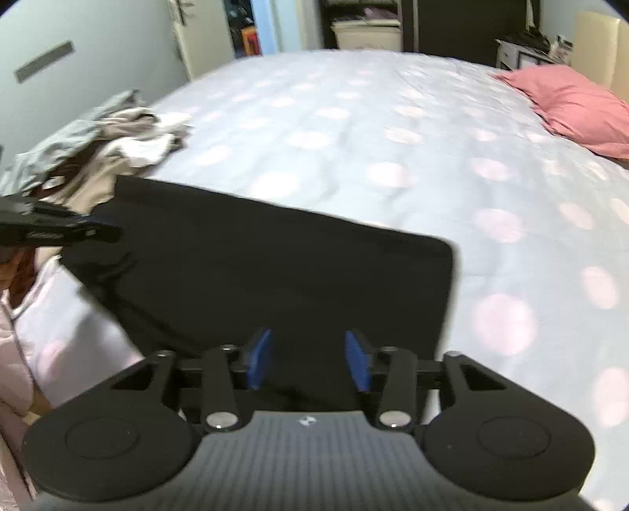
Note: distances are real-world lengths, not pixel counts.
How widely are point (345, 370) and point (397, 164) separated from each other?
1.124 feet

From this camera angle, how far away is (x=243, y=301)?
0.837 feet

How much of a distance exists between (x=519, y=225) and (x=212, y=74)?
1.51 m

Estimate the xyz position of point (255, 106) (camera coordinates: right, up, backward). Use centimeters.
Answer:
(-14.1, 41.5, -68.4)

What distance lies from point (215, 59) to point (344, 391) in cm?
268.6

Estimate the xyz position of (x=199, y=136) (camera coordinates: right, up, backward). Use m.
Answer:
(-0.255, 0.298, -0.601)

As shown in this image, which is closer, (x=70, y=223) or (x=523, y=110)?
(x=70, y=223)

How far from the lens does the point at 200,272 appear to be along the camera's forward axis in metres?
0.28

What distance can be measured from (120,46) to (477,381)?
2232 mm

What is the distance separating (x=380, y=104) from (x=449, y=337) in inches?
23.06

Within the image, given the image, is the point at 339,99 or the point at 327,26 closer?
the point at 339,99

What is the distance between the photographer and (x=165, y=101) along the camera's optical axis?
3.250 feet

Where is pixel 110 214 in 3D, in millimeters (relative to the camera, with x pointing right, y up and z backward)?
(-274, 70, -336)

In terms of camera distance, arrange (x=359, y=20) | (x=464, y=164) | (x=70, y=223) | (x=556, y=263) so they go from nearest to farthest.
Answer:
1. (x=70, y=223)
2. (x=556, y=263)
3. (x=464, y=164)
4. (x=359, y=20)

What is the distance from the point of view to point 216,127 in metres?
0.62

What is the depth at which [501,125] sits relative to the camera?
52.5 centimetres

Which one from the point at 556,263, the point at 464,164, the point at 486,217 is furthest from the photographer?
the point at 464,164

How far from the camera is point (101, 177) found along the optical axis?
1.471 ft

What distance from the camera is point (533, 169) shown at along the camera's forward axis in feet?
1.32

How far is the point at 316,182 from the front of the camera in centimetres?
41.5

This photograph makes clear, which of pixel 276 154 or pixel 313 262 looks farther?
pixel 276 154

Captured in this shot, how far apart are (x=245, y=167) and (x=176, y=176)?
0.14 metres

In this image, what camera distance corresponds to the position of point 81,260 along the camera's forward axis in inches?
11.29
